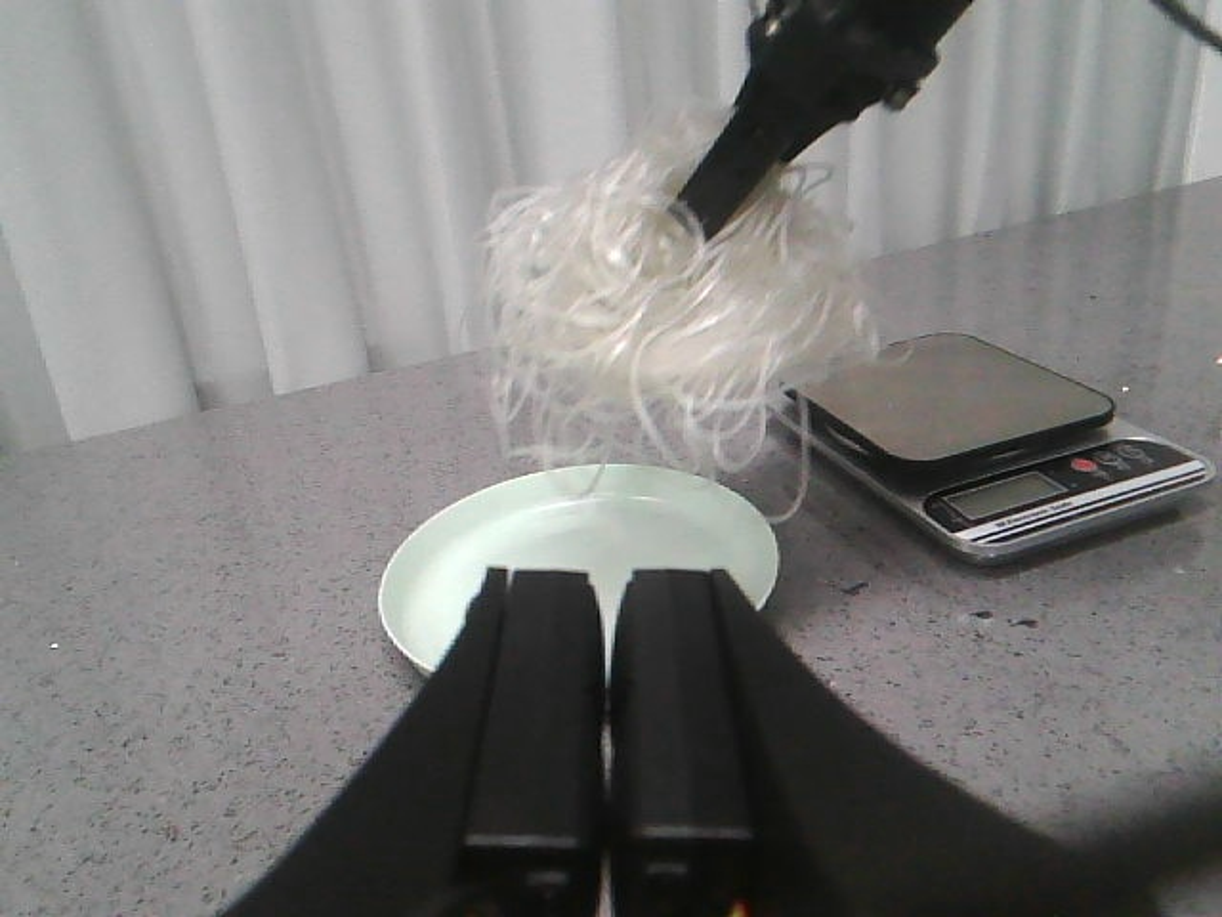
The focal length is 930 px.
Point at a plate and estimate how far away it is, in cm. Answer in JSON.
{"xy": [604, 520], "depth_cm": 49.4}
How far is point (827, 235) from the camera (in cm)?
37.4
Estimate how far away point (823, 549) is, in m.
0.456
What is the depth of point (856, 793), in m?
0.069
